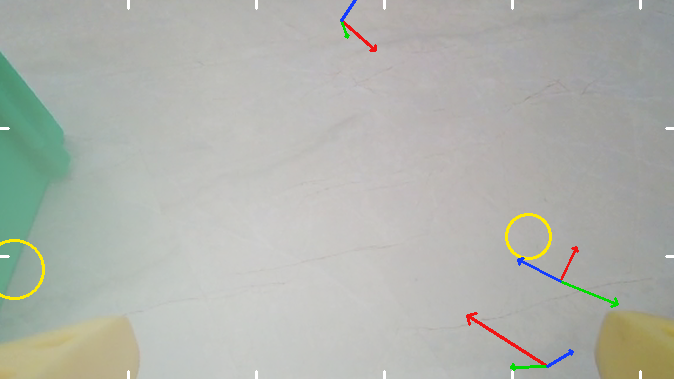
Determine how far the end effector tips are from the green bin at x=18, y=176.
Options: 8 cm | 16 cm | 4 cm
16 cm
